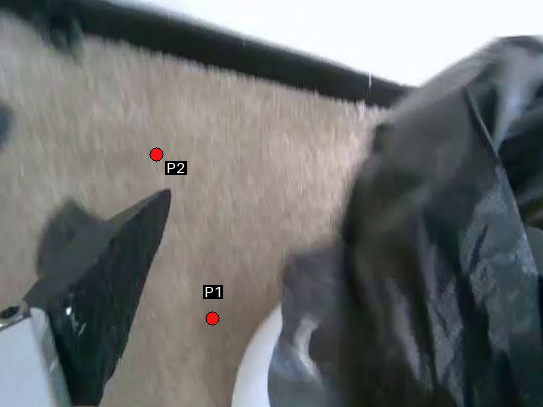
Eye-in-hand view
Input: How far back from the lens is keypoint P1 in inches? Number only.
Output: 14.4
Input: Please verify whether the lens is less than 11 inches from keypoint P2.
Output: No.
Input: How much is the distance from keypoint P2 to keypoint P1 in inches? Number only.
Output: 6.4
